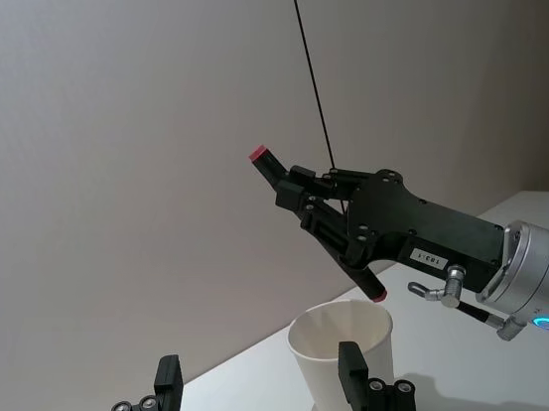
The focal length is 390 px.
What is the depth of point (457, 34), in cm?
61.9
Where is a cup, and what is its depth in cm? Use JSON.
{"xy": [332, 323], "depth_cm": 36.4}
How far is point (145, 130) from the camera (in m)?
0.436
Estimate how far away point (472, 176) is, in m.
0.691
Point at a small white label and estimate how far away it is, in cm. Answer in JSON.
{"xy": [419, 255], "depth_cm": 23.6}
